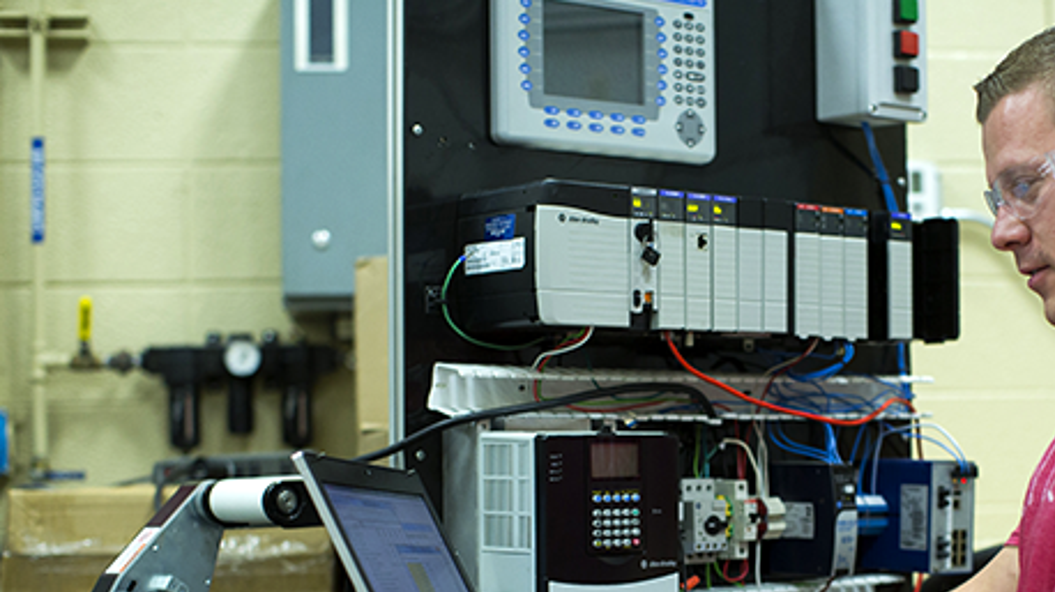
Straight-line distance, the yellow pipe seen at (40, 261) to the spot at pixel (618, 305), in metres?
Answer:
Approx. 1.23 m.
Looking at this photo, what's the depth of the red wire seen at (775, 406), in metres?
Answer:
Approx. 1.77 m.
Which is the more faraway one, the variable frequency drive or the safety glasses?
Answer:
The variable frequency drive.
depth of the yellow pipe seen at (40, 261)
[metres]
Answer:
Approx. 2.44 m.
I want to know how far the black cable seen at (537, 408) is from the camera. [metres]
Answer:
Approx. 1.61 m.
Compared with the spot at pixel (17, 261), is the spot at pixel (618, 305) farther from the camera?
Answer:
No.
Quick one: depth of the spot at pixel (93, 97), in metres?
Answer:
Approx. 2.48 m.
